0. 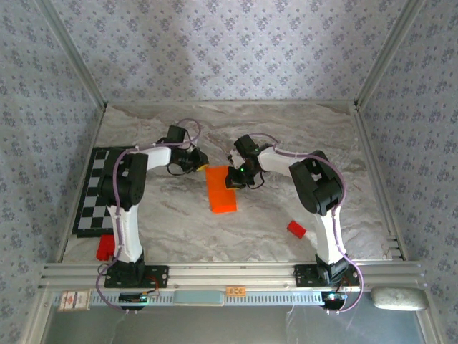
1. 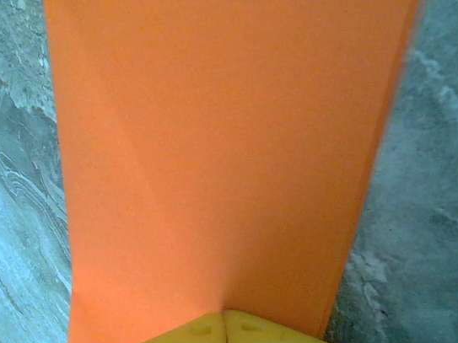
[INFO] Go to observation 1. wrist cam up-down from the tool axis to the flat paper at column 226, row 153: 2.0 inches up
